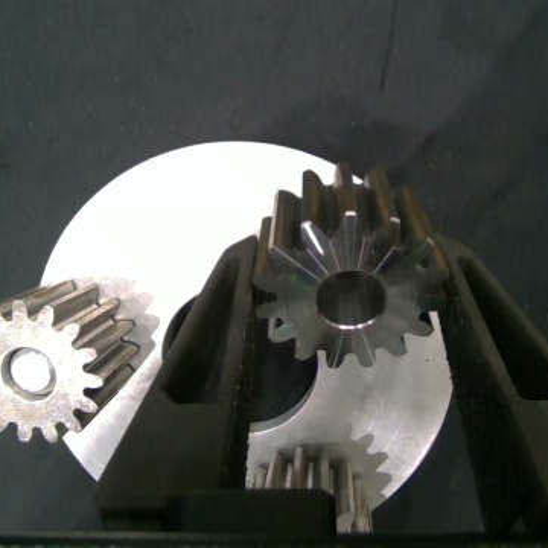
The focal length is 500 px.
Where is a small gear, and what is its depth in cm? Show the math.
Position in the image: (353, 282)
Opposite edges: (335, 365), (366, 179)
Size in pixels = sqrt((366 - 335)^2 + (365 - 179)^2) = 189 px
True size: about 4.2 cm
Distance = focal length * true size / size in pixels = 500 * 4.2 / 189 = 11.1 cm
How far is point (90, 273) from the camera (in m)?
0.154
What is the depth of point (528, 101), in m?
0.147
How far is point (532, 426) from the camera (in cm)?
7.2
